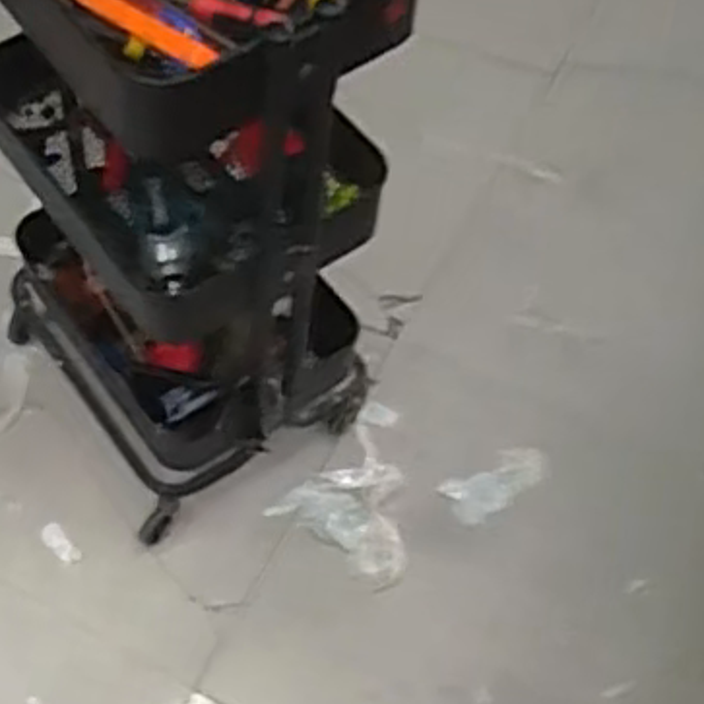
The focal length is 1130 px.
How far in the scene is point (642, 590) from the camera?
4.911 feet

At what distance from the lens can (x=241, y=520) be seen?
4.945 feet

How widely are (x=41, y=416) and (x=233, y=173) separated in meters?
0.530

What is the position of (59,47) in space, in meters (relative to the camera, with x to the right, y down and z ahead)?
(-0.251, -0.261, 0.963)

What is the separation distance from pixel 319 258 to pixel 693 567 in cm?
66.4

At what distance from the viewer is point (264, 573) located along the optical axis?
148.5cm

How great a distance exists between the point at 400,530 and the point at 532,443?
0.222m

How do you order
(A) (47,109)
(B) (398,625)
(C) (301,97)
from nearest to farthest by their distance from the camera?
(C) (301,97) → (A) (47,109) → (B) (398,625)

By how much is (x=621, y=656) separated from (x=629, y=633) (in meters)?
0.035

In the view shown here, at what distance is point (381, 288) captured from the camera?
1.716m

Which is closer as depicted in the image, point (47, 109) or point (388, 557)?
point (47, 109)

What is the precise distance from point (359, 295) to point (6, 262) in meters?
0.546

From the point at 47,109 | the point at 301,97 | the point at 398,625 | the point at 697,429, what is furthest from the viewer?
the point at 697,429

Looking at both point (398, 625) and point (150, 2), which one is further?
point (398, 625)

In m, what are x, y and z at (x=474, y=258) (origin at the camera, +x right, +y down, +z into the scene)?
(0.170, -0.131, 1.681)

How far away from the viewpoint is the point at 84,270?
1.419m

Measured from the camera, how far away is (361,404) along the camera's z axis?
5.187ft

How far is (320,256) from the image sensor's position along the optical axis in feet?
3.971

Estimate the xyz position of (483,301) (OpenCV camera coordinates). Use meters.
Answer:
(0.183, -0.069, 1.670)

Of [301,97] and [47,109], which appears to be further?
[47,109]

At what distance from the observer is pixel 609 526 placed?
153.9cm

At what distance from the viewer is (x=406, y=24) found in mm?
960

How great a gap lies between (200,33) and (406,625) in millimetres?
814
